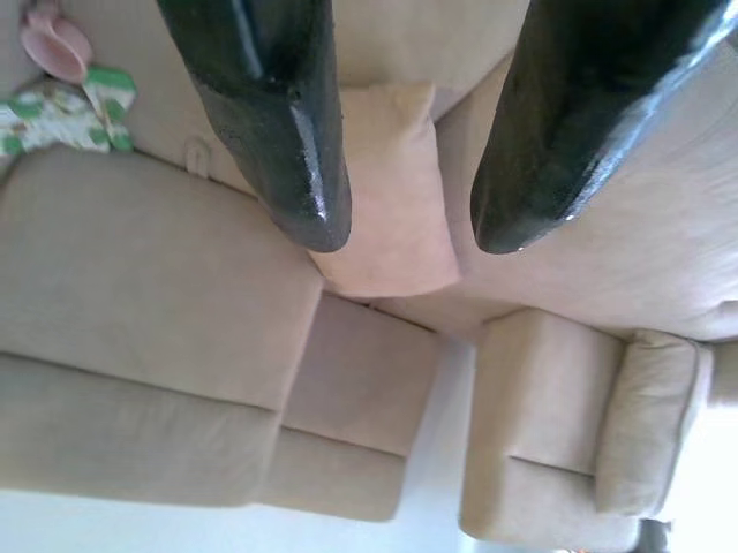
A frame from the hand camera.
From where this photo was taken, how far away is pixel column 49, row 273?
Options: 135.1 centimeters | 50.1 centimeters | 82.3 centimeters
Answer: 82.3 centimeters
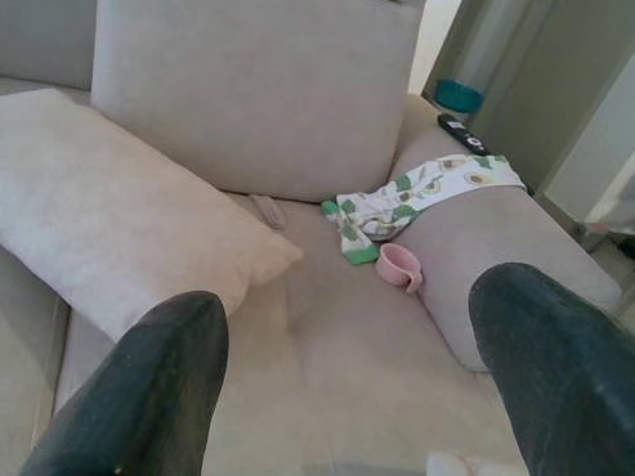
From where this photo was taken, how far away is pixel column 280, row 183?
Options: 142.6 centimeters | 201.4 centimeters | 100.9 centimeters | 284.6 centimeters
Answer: 100.9 centimeters
